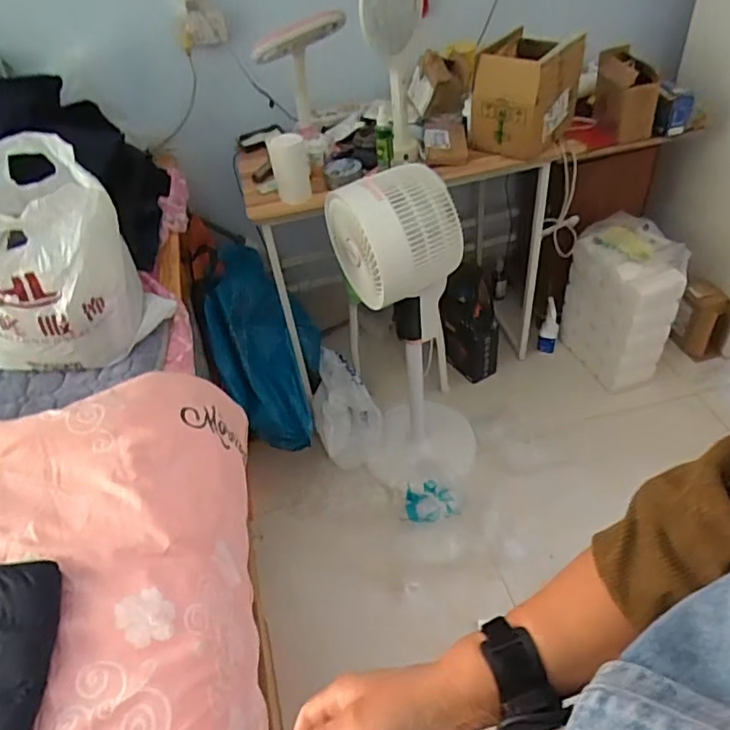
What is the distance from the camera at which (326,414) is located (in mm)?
1802

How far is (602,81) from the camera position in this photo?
1473 millimetres

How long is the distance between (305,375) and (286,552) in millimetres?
505

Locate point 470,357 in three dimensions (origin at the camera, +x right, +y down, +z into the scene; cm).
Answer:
(33.0, -2.4, 182.8)

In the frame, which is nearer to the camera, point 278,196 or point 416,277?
point 416,277

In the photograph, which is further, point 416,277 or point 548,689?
point 416,277

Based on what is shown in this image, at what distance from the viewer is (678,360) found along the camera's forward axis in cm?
186.3

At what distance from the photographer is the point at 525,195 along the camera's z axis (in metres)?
1.961

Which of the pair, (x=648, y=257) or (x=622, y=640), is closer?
(x=622, y=640)

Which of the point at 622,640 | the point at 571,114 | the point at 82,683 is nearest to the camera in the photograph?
the point at 622,640

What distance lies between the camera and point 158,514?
2.608ft

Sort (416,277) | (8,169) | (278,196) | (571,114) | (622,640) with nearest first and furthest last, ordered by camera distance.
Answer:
(622,640), (8,169), (416,277), (278,196), (571,114)

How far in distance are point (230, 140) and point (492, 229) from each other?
3.142 ft

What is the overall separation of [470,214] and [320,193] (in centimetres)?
75.1

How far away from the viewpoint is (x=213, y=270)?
1.470m

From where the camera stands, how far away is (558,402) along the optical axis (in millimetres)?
1808

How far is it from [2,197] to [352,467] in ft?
3.358

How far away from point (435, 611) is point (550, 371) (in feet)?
2.834

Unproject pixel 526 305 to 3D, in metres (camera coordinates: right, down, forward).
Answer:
(0.562, -0.206, 2.037)

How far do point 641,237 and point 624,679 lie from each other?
5.186ft

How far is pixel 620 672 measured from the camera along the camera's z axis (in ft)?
0.898

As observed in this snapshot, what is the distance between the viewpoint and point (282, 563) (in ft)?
4.922

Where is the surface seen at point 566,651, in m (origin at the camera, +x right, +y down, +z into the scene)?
(0.141, 0.199, 0.409)
